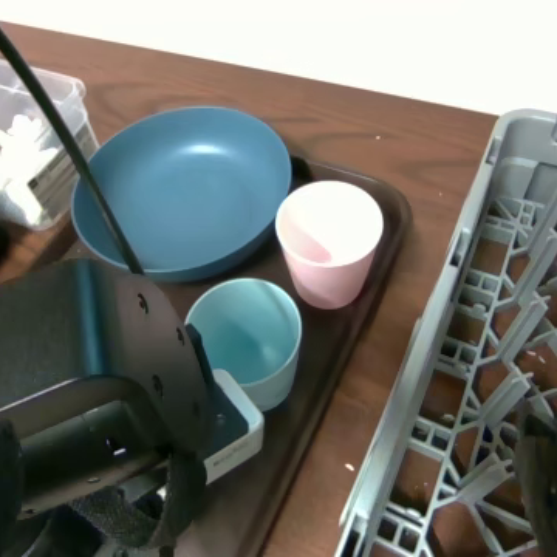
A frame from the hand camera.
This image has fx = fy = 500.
the brown tray seen at [229, 528] L-R distance from jaws - Left: 2.0 cm
gripper approach offset of the brown tray seen at [229, 528] - 16.0 cm
Tool tip up/down in camera frame to the brown tray seen at [229, 528] - Down
lateral correction for the cup seen at [330, 217] - Right
fingertips to the cup seen at [330, 217] along approach axis - 29.9 cm
